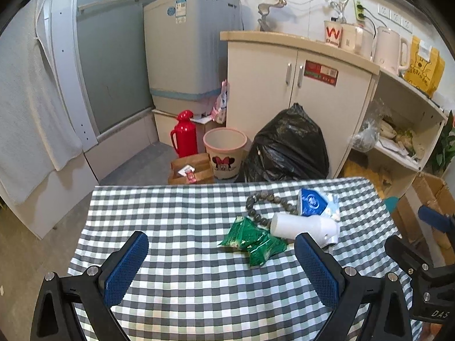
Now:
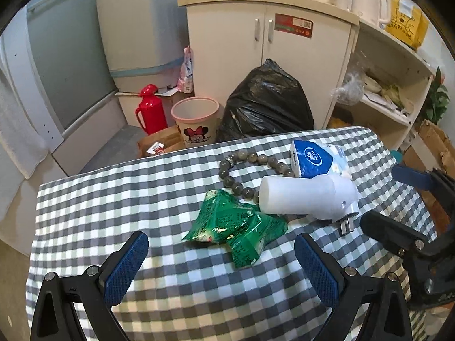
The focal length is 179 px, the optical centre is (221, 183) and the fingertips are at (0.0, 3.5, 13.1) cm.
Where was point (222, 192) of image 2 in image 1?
[246, 219]
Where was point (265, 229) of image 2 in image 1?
[272, 245]
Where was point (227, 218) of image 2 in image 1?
[250, 234]
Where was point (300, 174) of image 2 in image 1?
[301, 213]
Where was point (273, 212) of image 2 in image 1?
[278, 235]
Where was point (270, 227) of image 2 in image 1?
[275, 245]
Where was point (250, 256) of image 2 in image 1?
[260, 259]
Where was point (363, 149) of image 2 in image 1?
[358, 197]
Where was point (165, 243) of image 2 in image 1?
[205, 246]
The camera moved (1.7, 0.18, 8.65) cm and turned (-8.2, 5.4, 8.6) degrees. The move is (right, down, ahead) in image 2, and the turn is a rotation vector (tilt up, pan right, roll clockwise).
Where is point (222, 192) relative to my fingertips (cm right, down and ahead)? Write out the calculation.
Same point in image 1: (246, 219)
Lens distortion: too large to triangulate
Depth ≈ 16.7 cm
Right of the camera = (x − centre x) × depth ÷ focal length = (222 − 221) × 16.7 ÷ 179 = 0.1 cm
Down from the camera = (y − centre y) × depth ÷ focal length = (192 − 183) × 16.7 ÷ 179 = 0.8 cm
From the fingertips = (right, down, depth) − fingertips = (0.1, 0.8, 16.7) − (0.0, 3.5, 13.1) = (0.1, -2.7, 3.6) cm
Between the fingers? no
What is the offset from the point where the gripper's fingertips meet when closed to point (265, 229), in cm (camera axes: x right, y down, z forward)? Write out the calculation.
Same point in image 1: (272, 245)
Lens distortion: too large to triangulate
Depth ≈ 12.9 cm
Right of the camera ≈ 3.4 cm
Down from the camera ≈ 3.5 cm
From the fingertips = (right, down, depth) − fingertips = (3.4, 3.5, 12.9) − (0.0, 3.5, 13.1) = (3.4, 0.0, -0.2) cm
Between the fingers? maybe
